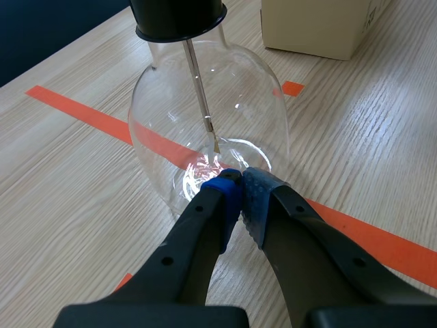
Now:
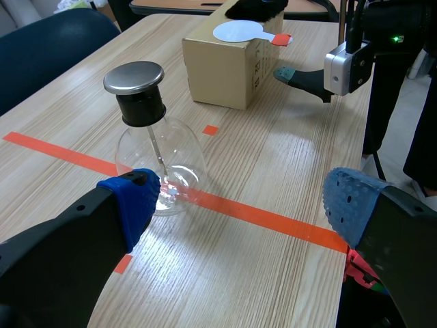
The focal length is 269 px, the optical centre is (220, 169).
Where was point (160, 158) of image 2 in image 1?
[208, 119]
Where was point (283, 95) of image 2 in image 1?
[415, 38]
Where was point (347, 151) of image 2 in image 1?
out of view
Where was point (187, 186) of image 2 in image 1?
hidden
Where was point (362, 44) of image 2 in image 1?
out of view
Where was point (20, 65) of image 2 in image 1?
[59, 11]
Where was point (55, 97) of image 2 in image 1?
[92, 46]
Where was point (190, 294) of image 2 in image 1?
out of view
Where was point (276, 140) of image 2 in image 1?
[409, 108]
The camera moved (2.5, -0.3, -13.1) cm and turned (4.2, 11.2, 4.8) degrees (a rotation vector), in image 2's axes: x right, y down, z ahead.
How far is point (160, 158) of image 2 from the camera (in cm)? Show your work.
Same point in image 1: (208, 119)
Lens distortion: small
With the camera's turn undone = (208, 119) rotated by (-4.2, -11.2, -4.8) degrees = (151, 141)
Shift in y = 141 − 158 = -17 px
Pixels from centre = 141 − 169 = -28 px
Depth = (focal length × move down − pixels from centre × move ahead) ÷ shift = (269 × (-0.3) − (-28) × (-13.1)) ÷ (-17) = (-80.7 − 366.8) ÷ (-17) = -447.5 ÷ (-17) = 26.3 cm
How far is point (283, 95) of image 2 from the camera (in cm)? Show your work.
Same point in image 1: (415, 38)
Lens distortion: small
With the camera's turn undone = (415, 38) rotated by (-4.2, -11.2, -4.8) degrees = (331, 62)
Shift in x = 331 − 283 = 48 px
Pixels from centre = 331 − 220 = 111 px
Depth = (focal length × move right − pixels from centre × move ahead) ÷ shift = (269 × 2.5 − 111 × (-13.1)) ÷ 48 = (672.5 − (-1454.1)) ÷ 48 = 2126.6 ÷ 48 = 44.3 cm
